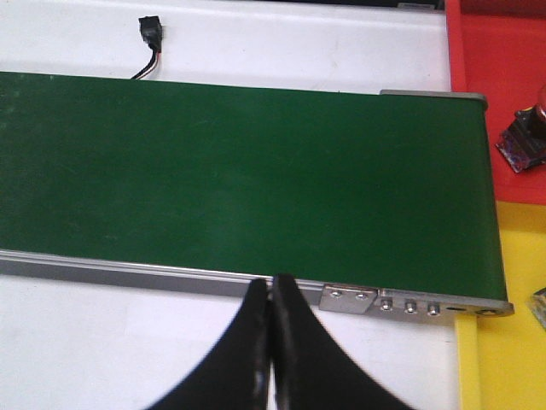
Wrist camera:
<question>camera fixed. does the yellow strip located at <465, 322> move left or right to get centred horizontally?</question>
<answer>left</answer>
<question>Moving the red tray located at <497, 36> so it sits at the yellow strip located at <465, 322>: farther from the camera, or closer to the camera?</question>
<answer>closer</answer>
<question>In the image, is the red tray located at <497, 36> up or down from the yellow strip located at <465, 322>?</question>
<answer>up</answer>
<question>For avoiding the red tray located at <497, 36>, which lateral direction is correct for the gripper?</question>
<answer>left</answer>
